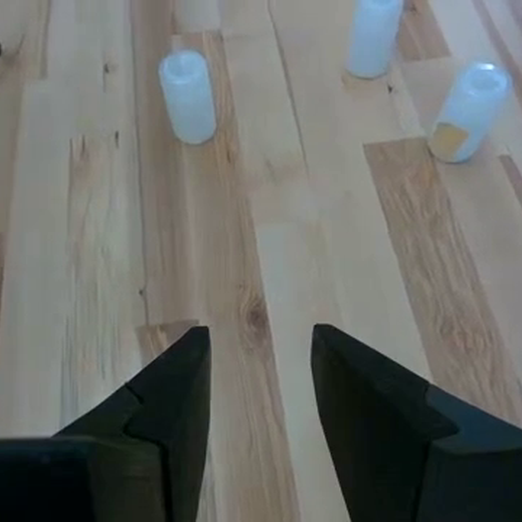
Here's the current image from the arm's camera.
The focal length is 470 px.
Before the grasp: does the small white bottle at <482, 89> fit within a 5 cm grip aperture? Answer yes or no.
Yes.

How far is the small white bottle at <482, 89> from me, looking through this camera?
0.284 m.

